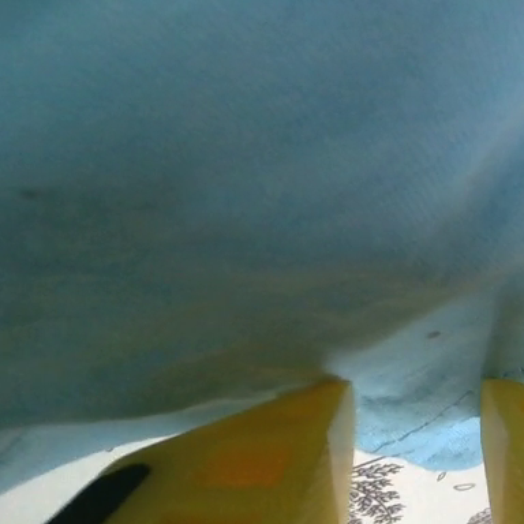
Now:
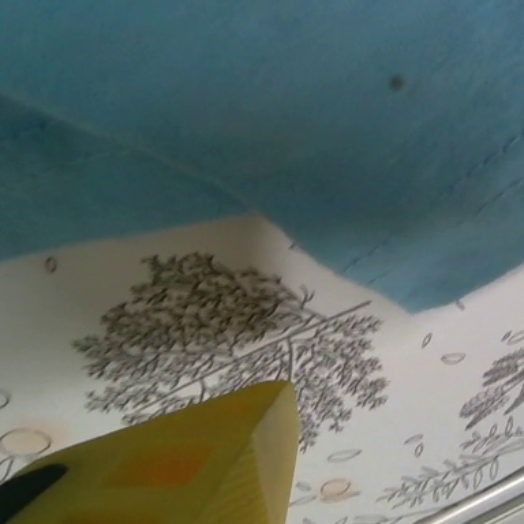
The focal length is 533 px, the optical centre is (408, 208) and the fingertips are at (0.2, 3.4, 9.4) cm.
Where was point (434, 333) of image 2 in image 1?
[448, 471]
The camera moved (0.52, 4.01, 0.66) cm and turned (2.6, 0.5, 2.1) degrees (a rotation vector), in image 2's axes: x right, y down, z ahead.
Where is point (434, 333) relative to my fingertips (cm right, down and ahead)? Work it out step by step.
Same point in image 1: (448, 471)
Lens distortion: small
Without the rotation = (448, 471) rotated by (-2.6, -0.5, -2.1) degrees = (455, 500)
Shift in y = 500 − 333 = 167 px
Pixels from centre = 500 − 208 = 292 px
Depth = (focal length × move down − pixels from centre × move ahead) / shift = (533 × 4.01 − 292 × 0.66) / 167 = (2137.33 − 192.72) / 167 = 1944.61 / 167 = 11.6 cm
Right of the camera = (x − centre x) × depth / focal length = (434 − 408) × 11.6 / 533 = 0.6 cm
Down from the camera = (y − centre y) × depth / focal length = (333 − 208) × 11.6 / 533 = 2.7 cm
From the fingertips = (right, down, depth) − fingertips = (0.6, 2.7, 11.6) − (0.2, 3.4, 9.4) = (0.4, -0.7, 2.2) cm
Between the fingers? no
